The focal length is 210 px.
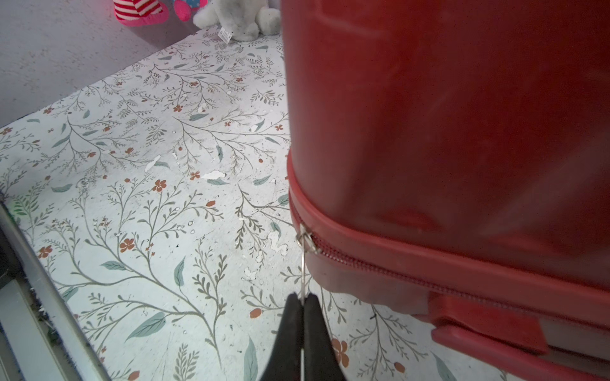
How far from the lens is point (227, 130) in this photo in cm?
35.0

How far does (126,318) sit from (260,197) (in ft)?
0.56

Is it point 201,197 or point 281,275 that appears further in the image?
point 201,197

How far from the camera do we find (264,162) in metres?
0.31

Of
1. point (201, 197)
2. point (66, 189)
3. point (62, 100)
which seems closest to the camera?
point (201, 197)

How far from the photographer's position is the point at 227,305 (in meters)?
0.20

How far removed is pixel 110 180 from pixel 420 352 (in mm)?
417

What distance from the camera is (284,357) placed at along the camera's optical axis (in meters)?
0.06

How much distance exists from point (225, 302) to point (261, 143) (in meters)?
0.21

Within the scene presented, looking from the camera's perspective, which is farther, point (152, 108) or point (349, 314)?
point (152, 108)

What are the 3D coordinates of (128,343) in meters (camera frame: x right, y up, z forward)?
(-0.156, -0.131, 0.192)

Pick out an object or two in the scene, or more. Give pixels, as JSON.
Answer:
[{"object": "zipper", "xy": [429, 285]}, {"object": "slider", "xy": [306, 239]}]

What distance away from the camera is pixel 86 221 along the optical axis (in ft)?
0.88

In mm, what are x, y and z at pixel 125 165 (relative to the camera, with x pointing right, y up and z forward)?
(-265, 31, 320)

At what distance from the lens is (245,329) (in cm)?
19.2

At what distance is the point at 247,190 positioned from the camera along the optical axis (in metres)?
0.28

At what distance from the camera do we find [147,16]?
1.668 ft

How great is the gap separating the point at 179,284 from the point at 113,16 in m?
0.65
